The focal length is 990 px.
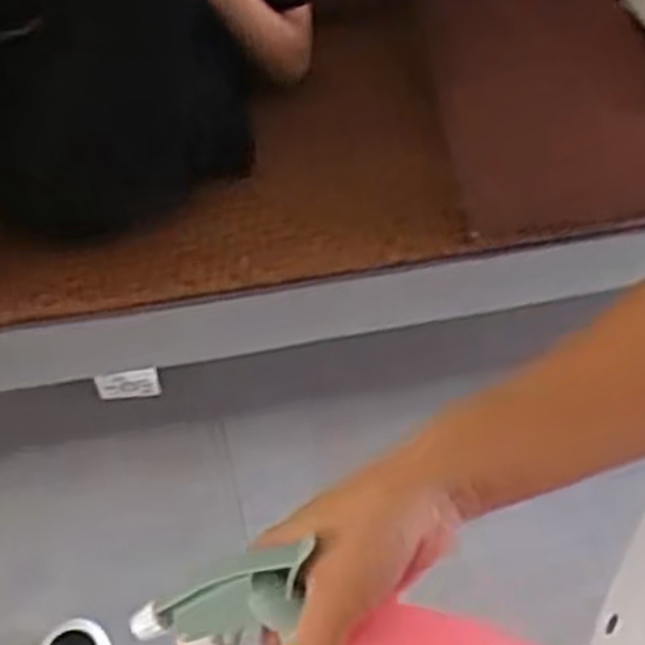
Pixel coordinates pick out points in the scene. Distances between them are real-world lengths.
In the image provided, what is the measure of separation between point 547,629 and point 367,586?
273 mm

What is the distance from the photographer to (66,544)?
1303mm

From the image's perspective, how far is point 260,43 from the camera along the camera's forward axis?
4.382 feet

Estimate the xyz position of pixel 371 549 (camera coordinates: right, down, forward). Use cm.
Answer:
(2.0, 9.2, 40.0)

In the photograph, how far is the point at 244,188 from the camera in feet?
4.320

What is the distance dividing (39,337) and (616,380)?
855 millimetres

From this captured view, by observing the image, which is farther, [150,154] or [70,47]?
[150,154]

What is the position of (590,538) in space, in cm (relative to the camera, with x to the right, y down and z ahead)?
(17.2, 13.8, 63.6)

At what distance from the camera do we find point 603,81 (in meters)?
1.579

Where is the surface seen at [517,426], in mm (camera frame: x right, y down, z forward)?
(80, 43, 409)

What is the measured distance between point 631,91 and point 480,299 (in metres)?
0.485

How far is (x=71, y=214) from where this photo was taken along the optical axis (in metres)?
1.536

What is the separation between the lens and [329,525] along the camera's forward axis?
0.403m

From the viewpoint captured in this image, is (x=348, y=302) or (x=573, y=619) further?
(x=348, y=302)

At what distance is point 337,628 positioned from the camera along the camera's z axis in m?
0.392

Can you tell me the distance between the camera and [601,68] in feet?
5.127

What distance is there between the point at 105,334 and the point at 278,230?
0.249 metres

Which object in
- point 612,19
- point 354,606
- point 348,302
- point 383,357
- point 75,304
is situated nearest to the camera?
point 354,606

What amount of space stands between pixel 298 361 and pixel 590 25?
679mm

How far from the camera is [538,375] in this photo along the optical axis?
42.7cm

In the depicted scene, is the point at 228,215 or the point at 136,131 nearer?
the point at 228,215

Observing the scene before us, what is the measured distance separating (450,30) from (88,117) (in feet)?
1.791

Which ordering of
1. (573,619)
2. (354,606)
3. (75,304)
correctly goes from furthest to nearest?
(75,304), (573,619), (354,606)
